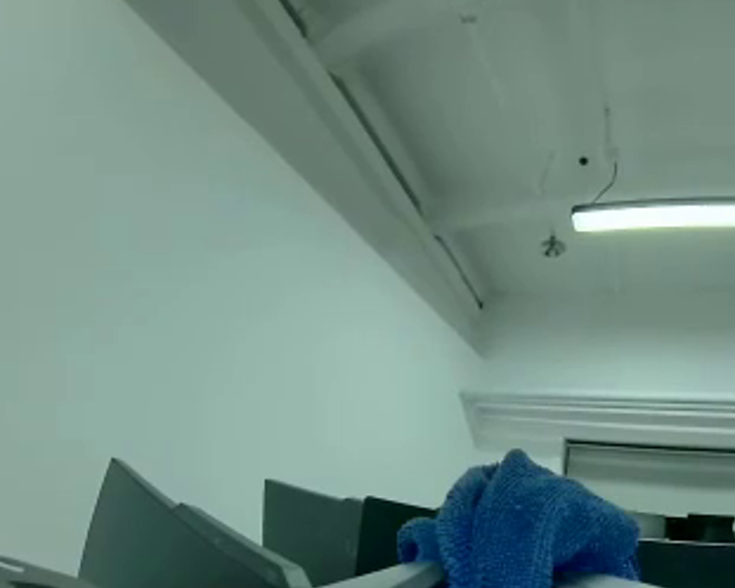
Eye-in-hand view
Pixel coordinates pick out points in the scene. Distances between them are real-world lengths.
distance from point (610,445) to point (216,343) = 2.90 m
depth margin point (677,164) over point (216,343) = 0.30 m
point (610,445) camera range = 2.30 m
